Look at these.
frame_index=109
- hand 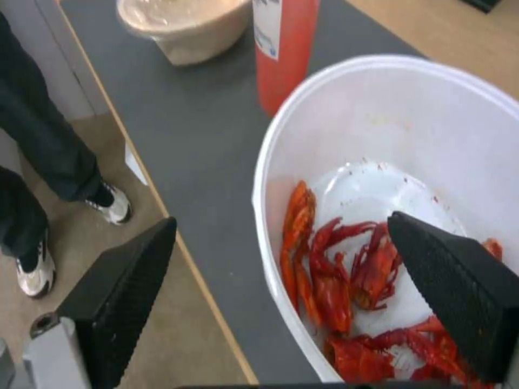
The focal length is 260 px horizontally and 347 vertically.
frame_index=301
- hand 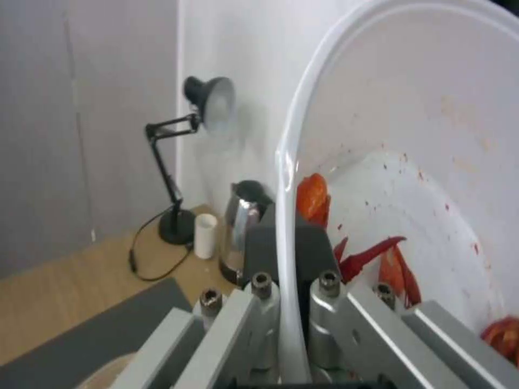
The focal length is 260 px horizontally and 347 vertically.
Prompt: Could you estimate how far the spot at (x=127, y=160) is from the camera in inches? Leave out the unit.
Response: 46.8

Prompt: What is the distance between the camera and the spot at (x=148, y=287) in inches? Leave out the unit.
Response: 29.4

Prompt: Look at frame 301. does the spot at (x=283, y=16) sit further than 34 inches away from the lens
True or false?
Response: False

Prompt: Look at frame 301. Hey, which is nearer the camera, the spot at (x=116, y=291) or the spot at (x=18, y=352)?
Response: spot at (x=18, y=352)

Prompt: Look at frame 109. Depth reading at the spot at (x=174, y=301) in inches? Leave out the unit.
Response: 43.6

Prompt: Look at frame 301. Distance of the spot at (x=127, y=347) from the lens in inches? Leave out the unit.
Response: 23.9

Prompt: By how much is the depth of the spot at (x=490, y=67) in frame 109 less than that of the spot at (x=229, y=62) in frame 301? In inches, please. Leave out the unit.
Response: 19.3

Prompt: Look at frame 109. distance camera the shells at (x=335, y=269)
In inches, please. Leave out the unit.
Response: 8.8

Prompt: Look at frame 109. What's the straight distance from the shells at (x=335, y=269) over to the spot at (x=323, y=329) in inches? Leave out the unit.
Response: 1.5

